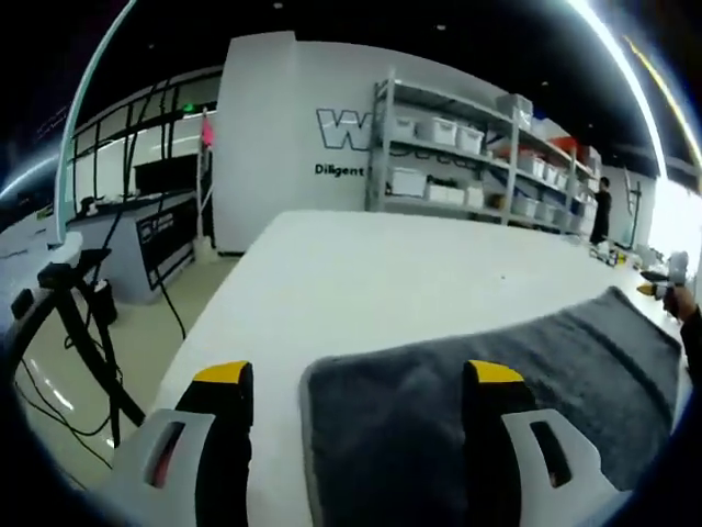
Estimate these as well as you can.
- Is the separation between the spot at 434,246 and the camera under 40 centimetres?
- nope
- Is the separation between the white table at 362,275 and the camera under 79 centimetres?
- yep
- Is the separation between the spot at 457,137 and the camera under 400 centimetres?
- yep
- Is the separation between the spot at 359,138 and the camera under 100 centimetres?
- nope
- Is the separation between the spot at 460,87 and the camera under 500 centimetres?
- yep
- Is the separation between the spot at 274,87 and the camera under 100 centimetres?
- nope
